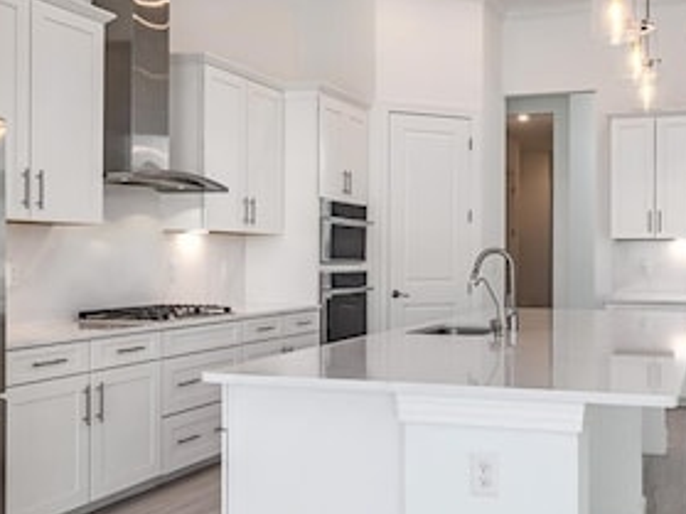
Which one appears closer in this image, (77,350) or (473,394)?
(473,394)

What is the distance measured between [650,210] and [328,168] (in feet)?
8.75

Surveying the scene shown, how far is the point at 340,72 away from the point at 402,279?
1653 mm

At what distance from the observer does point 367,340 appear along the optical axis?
10.4ft

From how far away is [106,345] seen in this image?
13.1 feet

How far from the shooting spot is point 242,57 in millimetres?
6144

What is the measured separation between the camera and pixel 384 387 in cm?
217

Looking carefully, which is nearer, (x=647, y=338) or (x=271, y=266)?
(x=647, y=338)

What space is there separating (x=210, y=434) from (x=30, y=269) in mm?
1246

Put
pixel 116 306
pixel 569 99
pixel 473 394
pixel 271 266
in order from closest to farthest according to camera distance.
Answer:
pixel 473 394 → pixel 116 306 → pixel 271 266 → pixel 569 99

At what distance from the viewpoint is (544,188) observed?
10.8 m

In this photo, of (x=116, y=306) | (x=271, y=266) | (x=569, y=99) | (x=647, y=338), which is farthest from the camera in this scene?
(x=569, y=99)

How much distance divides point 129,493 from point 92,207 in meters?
1.36

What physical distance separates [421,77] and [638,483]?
4.09 m

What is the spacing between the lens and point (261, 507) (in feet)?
8.22

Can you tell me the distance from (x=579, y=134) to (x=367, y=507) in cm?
594

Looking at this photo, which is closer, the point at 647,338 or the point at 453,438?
the point at 453,438

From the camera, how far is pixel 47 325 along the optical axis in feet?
14.1

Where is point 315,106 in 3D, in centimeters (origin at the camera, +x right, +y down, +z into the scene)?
(-16, -98, 580)

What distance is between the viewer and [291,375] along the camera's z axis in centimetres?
234

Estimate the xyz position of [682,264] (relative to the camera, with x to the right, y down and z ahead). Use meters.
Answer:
(2.82, 0.06, 6.92)

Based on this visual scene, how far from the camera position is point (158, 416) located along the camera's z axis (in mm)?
4319

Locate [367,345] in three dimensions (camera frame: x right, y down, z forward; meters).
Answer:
(0.09, 0.31, 3.02)
